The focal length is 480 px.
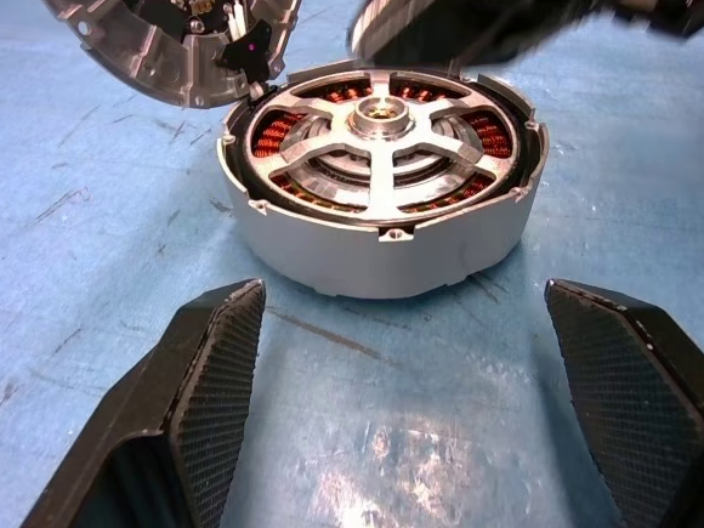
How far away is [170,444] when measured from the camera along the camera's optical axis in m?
0.06

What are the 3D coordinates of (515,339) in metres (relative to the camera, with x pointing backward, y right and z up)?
(-0.125, 0.043, -0.020)

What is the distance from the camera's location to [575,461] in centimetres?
10.3

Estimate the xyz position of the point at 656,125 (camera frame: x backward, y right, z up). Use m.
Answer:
(-0.194, 0.128, 0.058)

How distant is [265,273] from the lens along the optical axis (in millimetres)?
146

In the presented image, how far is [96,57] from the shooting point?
4.21 inches

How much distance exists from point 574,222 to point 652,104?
0.317 feet

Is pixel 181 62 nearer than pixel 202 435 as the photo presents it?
No

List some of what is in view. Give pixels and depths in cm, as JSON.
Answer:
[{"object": "spoked rotor", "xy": [384, 117], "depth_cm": 13.8}, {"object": "motor housing", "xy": [379, 256], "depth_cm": 11.4}, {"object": "lid", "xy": [158, 38], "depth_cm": 12.7}]

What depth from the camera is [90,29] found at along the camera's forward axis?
104mm

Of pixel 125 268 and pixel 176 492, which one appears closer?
pixel 176 492

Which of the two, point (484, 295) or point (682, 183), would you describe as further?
point (682, 183)

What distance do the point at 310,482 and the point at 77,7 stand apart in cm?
11.3

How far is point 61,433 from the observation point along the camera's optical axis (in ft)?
0.37

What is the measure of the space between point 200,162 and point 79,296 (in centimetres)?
7.1

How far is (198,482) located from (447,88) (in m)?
0.14

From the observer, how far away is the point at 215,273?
0.15m

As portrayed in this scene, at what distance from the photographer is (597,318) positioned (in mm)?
83
